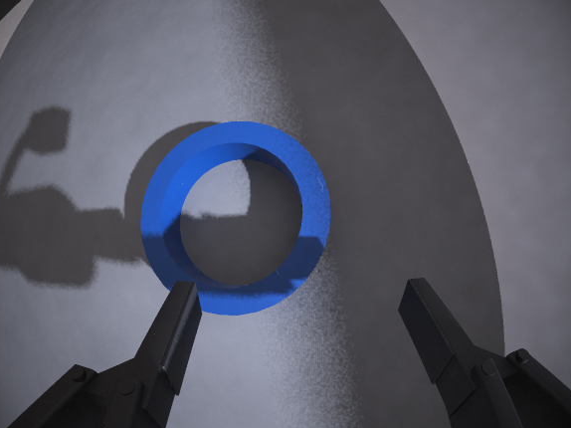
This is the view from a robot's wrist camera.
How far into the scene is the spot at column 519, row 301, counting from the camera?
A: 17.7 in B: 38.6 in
A

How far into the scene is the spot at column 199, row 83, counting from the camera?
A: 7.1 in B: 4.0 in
A

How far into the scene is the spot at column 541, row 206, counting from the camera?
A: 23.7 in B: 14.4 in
B

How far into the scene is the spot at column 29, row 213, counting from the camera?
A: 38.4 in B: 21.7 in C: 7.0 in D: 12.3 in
C

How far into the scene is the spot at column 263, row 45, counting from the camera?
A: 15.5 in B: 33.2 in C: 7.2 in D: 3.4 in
C

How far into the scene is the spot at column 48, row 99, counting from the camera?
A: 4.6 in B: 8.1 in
B

